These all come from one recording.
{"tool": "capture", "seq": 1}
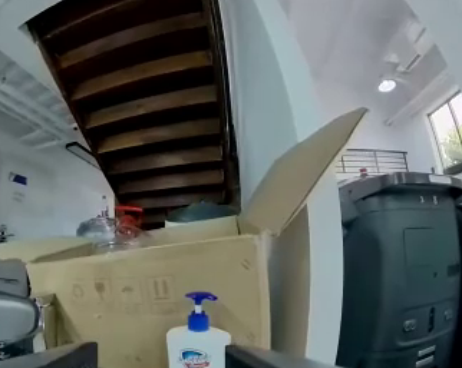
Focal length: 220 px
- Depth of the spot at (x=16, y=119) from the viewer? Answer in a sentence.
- Relative to the camera, the spot at (x=16, y=119) sits at a depth of 1.75 m.
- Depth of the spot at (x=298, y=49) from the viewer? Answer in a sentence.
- Along the camera's viewing axis, the spot at (x=298, y=49) is 0.73 m out.
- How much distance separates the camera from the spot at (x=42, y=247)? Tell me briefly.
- The scene depth at the spot at (x=42, y=247) is 0.48 m.
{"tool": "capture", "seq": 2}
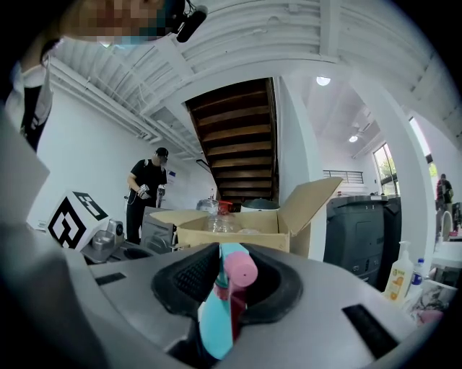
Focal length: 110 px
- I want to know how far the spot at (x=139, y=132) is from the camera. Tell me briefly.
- The spot at (x=139, y=132) sits 1.67 m from the camera.
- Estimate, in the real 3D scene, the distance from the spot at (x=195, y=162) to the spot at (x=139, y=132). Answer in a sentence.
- The Euclidean distance from the spot at (x=195, y=162) to the spot at (x=139, y=132) measures 1.77 m.
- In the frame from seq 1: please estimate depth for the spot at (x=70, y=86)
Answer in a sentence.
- The estimated depth of the spot at (x=70, y=86) from the camera is 1.39 m.
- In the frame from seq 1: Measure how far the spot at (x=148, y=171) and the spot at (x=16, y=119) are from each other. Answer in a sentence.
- The segment joining the spot at (x=148, y=171) and the spot at (x=16, y=119) has a length of 1.78 m.
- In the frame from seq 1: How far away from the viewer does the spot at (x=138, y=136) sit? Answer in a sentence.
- The camera sees the spot at (x=138, y=136) at a depth of 1.80 m.
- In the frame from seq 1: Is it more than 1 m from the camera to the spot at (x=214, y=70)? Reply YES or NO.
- YES
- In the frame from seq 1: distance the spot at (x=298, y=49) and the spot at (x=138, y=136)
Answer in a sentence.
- The 3D distance between the spot at (x=298, y=49) and the spot at (x=138, y=136) comes to 1.48 m.
